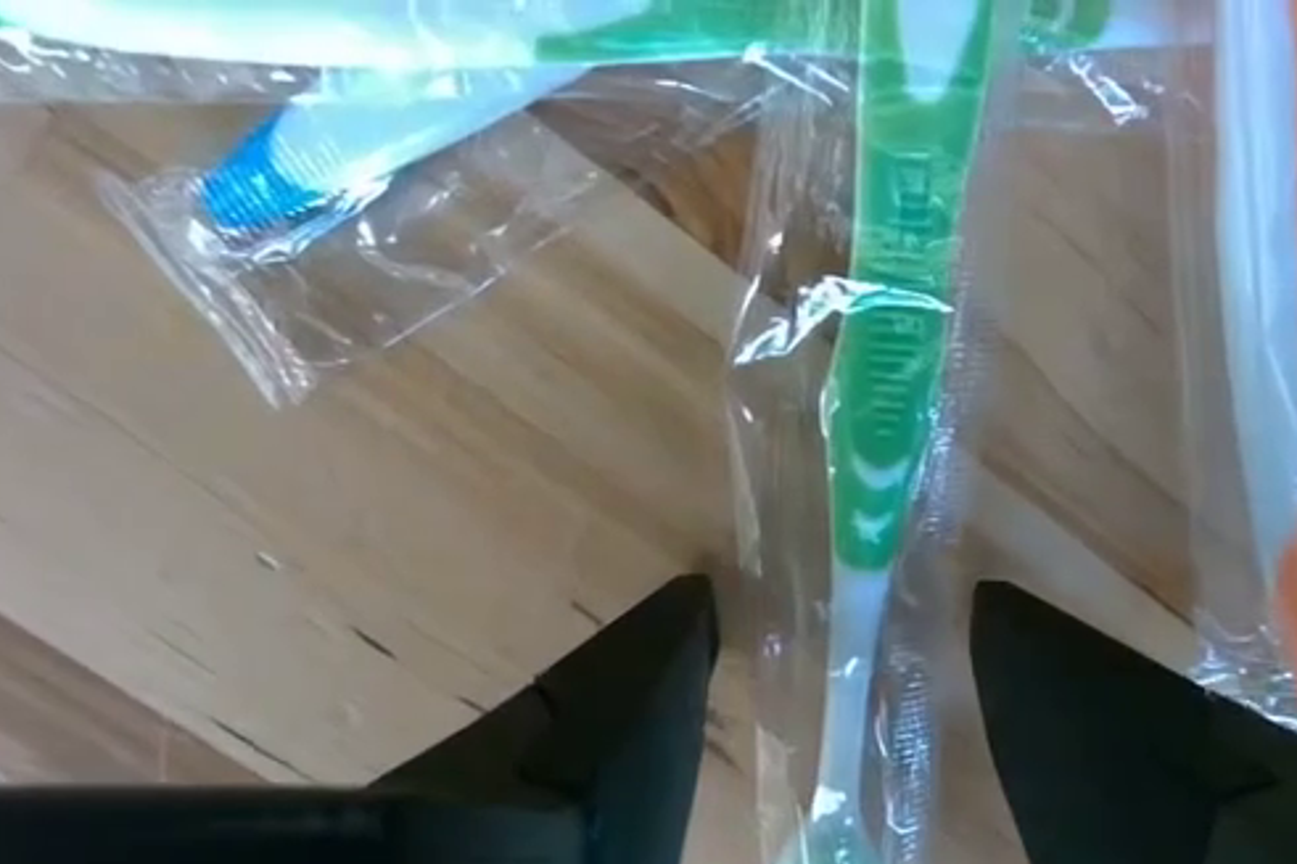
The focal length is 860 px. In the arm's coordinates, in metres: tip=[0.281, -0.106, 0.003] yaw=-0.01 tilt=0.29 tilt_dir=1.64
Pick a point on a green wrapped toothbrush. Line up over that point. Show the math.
Green wrapped toothbrush: at (880, 453)
Where the gripper would land: (845, 632)
Gap right in the image ≈ 0.003 m
Gap up in the image ≈ 0.023 m
Image right, in the arm's axes = (cos(yaw), sin(yaw)) = (cos(-0.01), sin(-0.01)) = (1.000, -0.010)
Image up, in the arm's axes = (-sin(yaw), cos(yaw)) = (0.010, 1.000)
Move = gap right × image right + gap up × image up = 0.003 × (1.000, -0.010) + 0.023 × (0.010, 1.000) = (0.003, 0.023) m
Goal = tip + move = (0.281, -0.106) + (0.003, 0.023) = (0.284, -0.083) m
Length of the move = √(0.003² + 0.023²) = 0.023 m
Lined up before the move (within 0.02 m)? 0.023 ≥ 0.02, so no
